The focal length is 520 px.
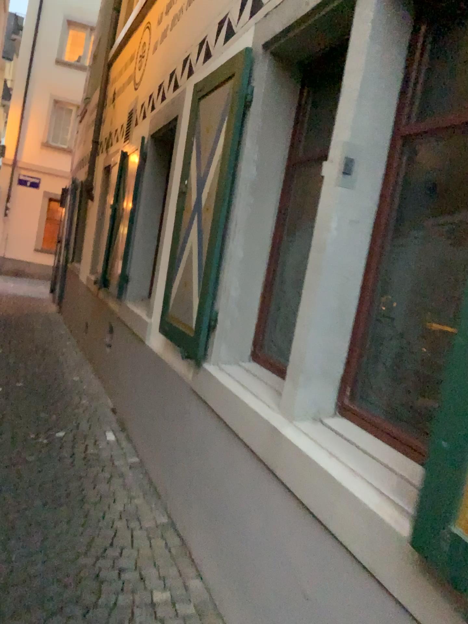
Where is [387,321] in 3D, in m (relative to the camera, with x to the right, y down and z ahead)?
(0.53, 0.06, 1.79)

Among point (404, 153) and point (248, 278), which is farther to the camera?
point (248, 278)

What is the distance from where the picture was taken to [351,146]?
170 centimetres

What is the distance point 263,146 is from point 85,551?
203 centimetres

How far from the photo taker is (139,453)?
350 centimetres

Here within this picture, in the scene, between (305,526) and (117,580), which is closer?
(305,526)

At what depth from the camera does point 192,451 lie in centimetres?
259

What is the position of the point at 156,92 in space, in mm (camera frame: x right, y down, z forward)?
(-690, -1902, 4660)

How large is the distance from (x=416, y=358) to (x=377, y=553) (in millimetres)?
617

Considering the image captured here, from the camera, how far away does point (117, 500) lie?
2844 millimetres

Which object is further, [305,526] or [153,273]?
[153,273]

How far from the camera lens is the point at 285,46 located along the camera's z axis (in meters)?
2.33

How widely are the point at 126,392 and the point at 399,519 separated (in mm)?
3242

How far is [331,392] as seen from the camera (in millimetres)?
1830

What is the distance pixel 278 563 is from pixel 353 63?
1635mm

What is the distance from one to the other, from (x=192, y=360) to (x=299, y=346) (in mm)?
1015

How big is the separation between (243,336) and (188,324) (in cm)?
42

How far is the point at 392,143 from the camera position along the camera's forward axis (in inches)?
69.0

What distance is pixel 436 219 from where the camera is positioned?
163 centimetres

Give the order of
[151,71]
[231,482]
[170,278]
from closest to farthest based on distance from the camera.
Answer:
[231,482] < [170,278] < [151,71]

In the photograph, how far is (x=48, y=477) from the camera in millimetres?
3029

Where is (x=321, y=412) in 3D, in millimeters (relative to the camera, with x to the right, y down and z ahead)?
(314, 378, 1843)

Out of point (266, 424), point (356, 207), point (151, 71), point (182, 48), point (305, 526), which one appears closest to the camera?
point (305, 526)
